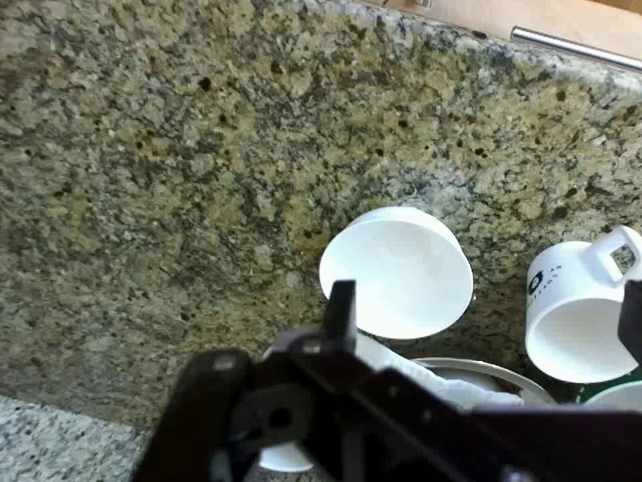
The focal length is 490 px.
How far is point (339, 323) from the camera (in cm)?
12.8
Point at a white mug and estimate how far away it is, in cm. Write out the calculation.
Position in the image: (576, 278)
Edge pixels: (590, 382), (593, 242)
Span in pixels = √((593 - 590)² + (382 - 242)²) = 140 px
Actual span ≈ 11.6 cm
Distance = focal length · actual span / span in pixels = 490 · 11.6 / 140 = 40.6 cm
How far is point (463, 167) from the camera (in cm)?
41.0
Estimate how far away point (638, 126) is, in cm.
37.3
